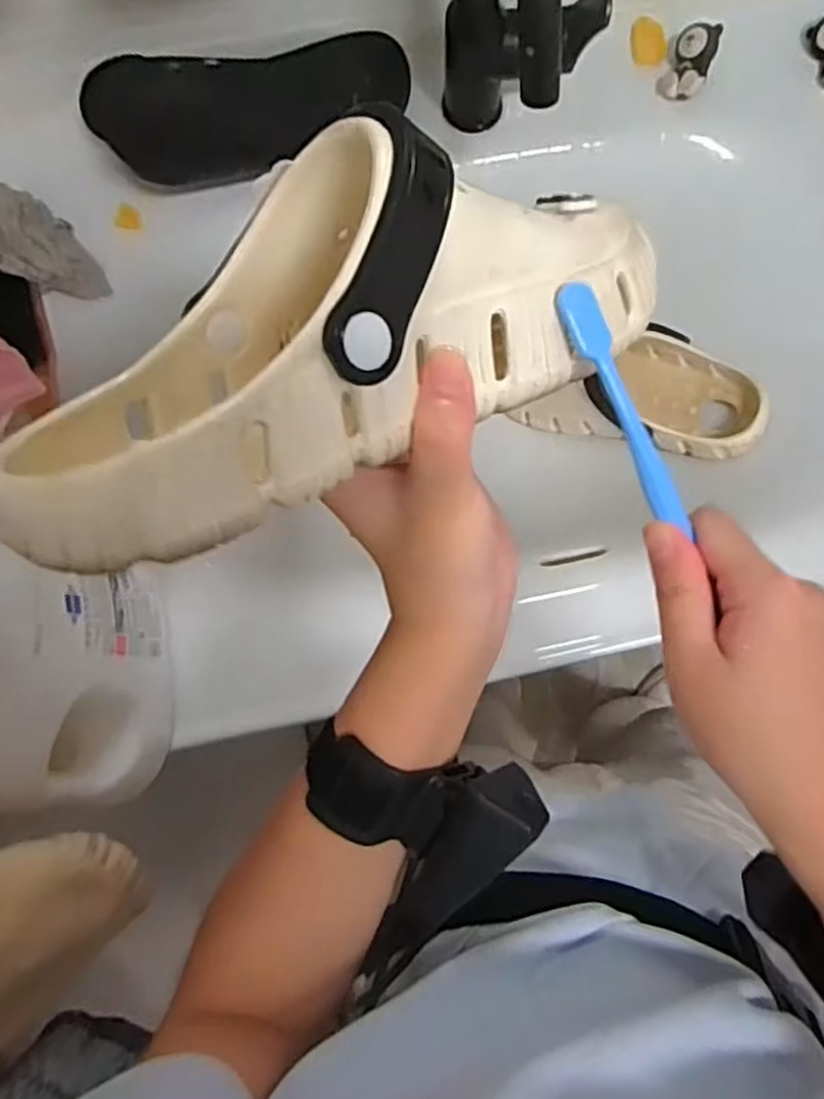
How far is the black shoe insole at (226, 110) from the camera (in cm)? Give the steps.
Edge pixels: (83, 123), (411, 90)
Actual size ≈ 25.6 cm
Size in the image = √((411 - 83)² + (123 - 90)²) = 330 px
Focal length ≈ 710 px
Distance = focal length × actual size / size in the image = 710 × 25.6 / 330 = 55.1 cm
